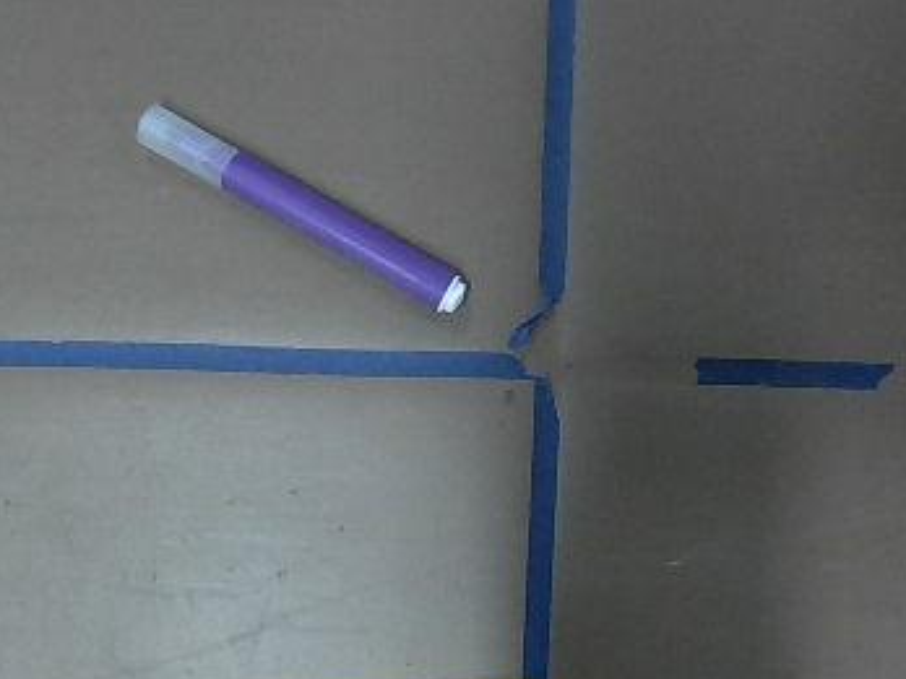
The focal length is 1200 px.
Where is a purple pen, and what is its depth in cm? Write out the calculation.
Pixel: (167, 133)
Endpoints: (141, 118), (464, 298)
Size in the image = √((464 - 141)² + (298 - 118)²) = 370 px
Physical size ≈ 13.6 cm
Distance from the camera = focal length · physical size / size in the image = 1200 · 13.6 / 370 = 44.1 cm
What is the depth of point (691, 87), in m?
0.44
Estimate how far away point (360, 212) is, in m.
0.45
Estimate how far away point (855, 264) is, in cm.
45.0
